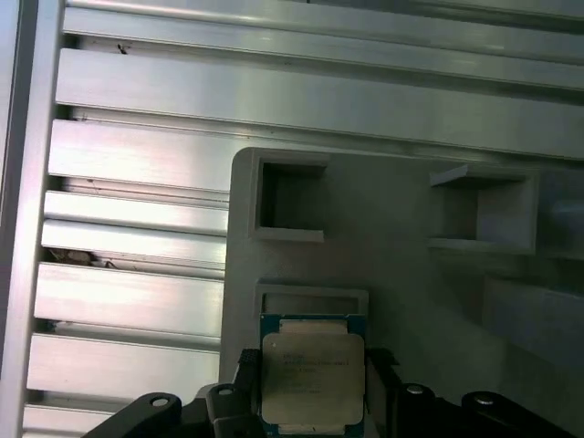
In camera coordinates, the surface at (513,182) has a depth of 164 millimetres.
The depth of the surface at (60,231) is 197 millimetres.
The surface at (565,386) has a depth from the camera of 196 millimetres.
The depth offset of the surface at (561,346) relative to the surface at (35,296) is -56 millimetres.
